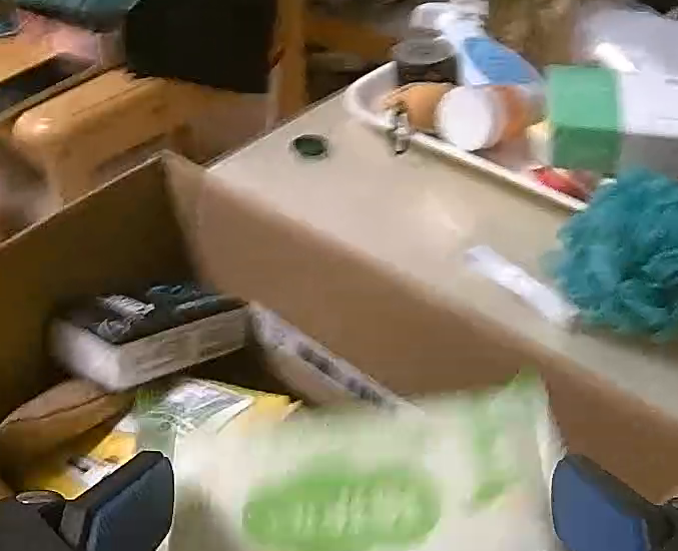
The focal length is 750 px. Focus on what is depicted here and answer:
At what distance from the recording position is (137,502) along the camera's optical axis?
0.111 m

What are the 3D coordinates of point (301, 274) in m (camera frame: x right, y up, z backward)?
(-0.014, 0.000, -0.291)

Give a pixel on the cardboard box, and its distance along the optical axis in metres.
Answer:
(25, 291), 0.285 metres

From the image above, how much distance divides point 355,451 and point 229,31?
775 mm

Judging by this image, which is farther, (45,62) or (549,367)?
(45,62)

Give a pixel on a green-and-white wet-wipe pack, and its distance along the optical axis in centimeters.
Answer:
[366,526], 12.6 centimeters

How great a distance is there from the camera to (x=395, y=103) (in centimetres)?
61.9

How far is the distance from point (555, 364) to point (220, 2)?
27.76 inches

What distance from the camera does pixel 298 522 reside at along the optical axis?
127mm

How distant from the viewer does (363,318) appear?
27.9 cm

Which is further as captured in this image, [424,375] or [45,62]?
[45,62]

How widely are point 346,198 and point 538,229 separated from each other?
0.149m

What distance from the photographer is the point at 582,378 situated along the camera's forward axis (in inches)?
8.95

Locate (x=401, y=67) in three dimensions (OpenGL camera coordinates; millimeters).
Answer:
(56, 190, -667)

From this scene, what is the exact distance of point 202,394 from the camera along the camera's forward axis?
271 millimetres

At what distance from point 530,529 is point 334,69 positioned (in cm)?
111.8

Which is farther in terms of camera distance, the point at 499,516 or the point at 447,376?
the point at 447,376

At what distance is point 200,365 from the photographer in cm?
31.3

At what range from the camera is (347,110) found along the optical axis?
27.03 inches
